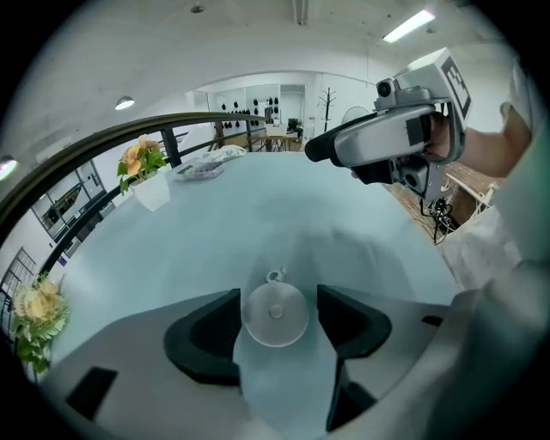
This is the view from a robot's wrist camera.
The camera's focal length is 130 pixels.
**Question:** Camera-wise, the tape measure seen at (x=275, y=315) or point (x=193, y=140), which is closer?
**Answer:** the tape measure seen at (x=275, y=315)

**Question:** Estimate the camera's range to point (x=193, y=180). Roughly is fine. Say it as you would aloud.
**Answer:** thirty-two centimetres

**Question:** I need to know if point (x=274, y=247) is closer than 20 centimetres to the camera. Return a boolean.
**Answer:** true

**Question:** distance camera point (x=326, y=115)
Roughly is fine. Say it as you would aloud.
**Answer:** two hundred eleven centimetres

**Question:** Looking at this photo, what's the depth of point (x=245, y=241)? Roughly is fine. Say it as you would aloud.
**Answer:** sixteen centimetres

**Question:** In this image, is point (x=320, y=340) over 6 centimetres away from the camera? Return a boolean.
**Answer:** true

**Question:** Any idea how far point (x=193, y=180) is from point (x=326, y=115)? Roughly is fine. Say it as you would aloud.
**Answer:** three hundred two centimetres

